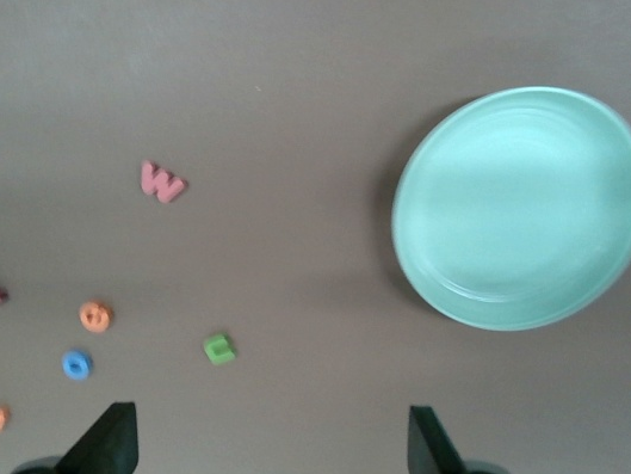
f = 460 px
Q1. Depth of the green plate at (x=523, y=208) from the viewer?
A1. Approximately 384 mm.

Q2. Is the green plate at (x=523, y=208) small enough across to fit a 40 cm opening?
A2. yes

